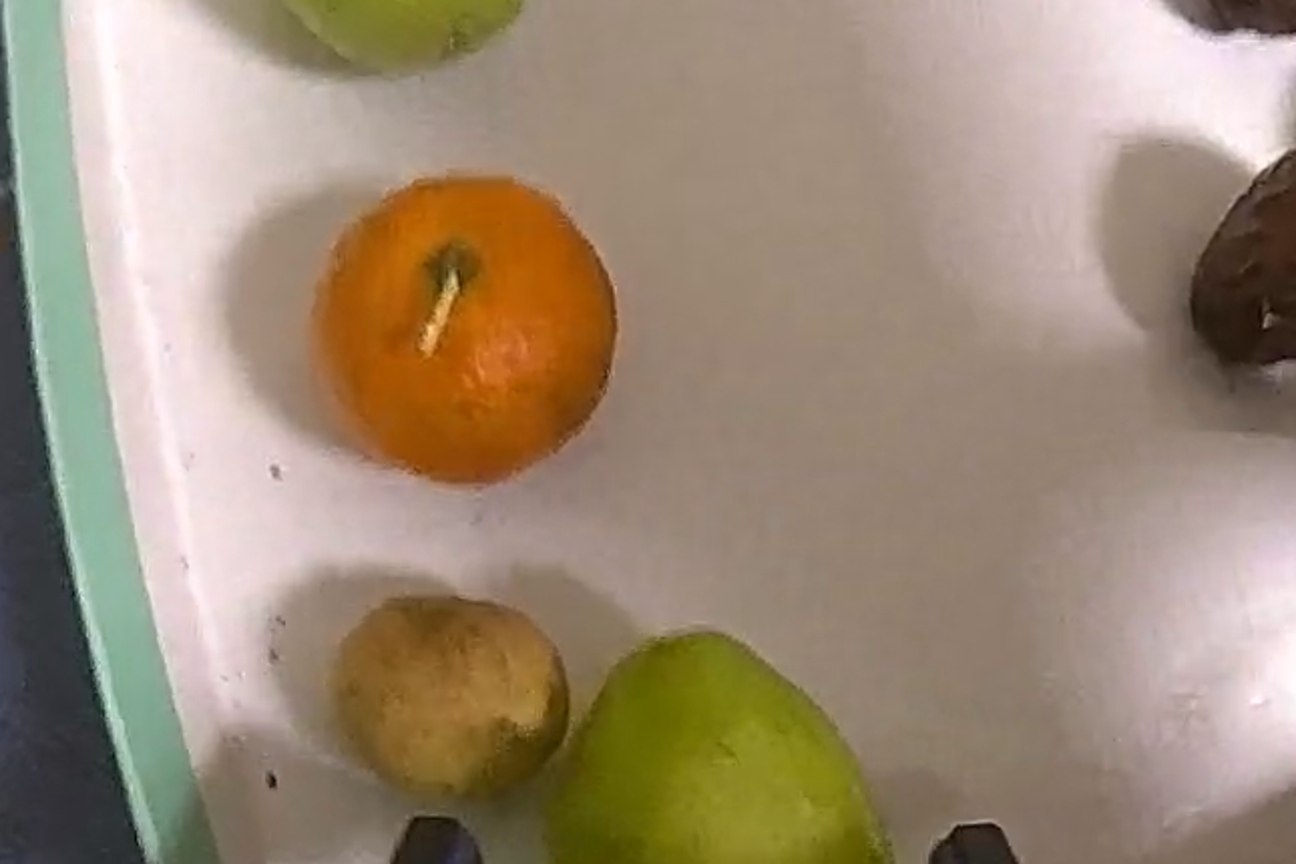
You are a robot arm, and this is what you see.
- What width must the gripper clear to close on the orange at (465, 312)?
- Close to 34 mm.
